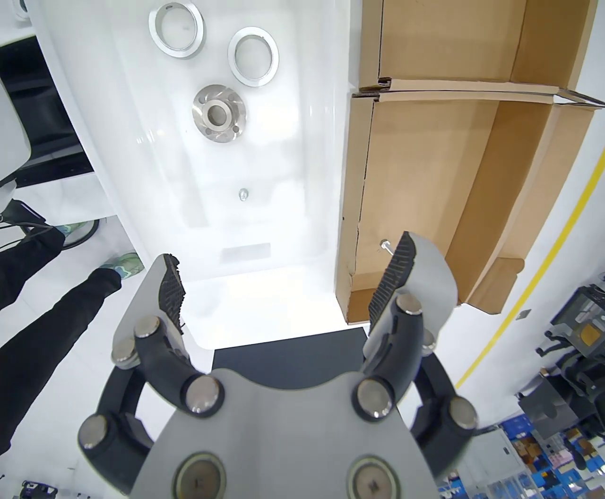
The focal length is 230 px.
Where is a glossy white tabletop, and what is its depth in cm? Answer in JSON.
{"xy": [264, 166], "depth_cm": 28.3}
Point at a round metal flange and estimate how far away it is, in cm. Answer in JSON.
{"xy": [218, 96], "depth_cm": 22.7}
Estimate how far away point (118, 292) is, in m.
1.203
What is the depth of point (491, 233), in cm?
31.6
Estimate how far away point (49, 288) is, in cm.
118.4
